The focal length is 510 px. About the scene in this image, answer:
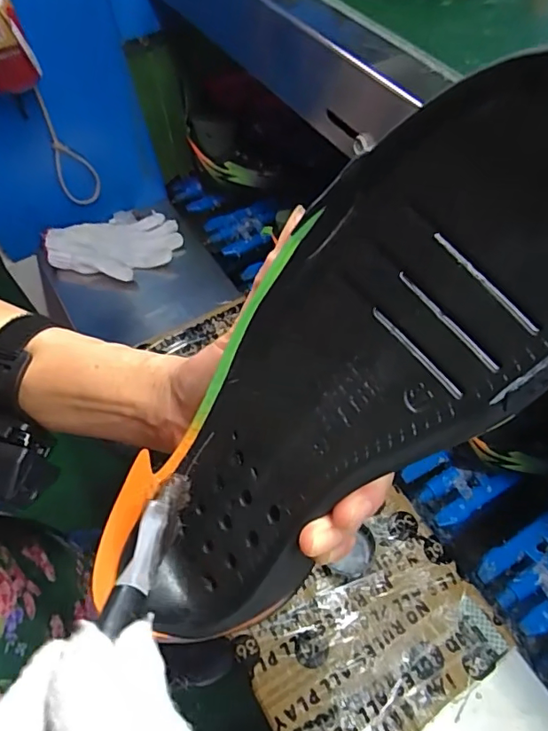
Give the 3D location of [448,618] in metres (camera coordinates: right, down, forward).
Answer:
(0.179, 0.259, 0.498)

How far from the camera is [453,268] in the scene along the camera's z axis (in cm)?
17.0

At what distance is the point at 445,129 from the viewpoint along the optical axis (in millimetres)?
160

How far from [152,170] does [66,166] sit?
0.530ft

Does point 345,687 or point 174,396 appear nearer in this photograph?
point 174,396

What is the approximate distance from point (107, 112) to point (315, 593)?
75.4 centimetres

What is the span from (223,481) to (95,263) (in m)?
0.662

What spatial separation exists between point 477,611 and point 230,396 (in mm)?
426

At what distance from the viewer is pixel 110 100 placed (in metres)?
0.819

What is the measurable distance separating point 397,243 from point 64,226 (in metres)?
0.782

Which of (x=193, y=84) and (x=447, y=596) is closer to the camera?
(x=447, y=596)

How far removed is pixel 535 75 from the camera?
136mm

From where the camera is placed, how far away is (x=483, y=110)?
0.151m

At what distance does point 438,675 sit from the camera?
1.541 feet

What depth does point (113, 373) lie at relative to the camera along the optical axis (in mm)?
278

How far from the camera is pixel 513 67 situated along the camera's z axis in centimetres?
13.9

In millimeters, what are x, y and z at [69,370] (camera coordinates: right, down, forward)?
(-109, 4, 284)

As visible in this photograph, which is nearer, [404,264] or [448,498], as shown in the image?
[404,264]

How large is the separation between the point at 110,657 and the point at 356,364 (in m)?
0.134

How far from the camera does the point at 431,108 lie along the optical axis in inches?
6.28

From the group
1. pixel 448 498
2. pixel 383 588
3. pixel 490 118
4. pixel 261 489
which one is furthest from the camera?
pixel 448 498

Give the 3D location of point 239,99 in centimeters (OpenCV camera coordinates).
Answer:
(-5.1, -42.3, 85.8)

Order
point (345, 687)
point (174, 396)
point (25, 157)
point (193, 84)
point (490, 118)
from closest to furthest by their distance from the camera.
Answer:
point (490, 118) → point (174, 396) → point (345, 687) → point (25, 157) → point (193, 84)
